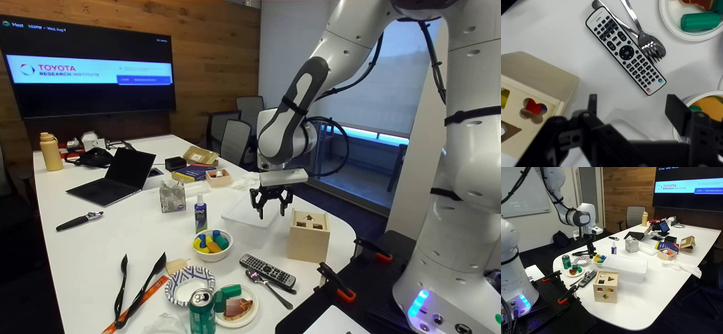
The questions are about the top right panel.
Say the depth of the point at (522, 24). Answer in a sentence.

It's about 341 mm away.

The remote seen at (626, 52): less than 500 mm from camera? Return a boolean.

True

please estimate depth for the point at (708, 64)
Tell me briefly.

Estimated at 385 mm.

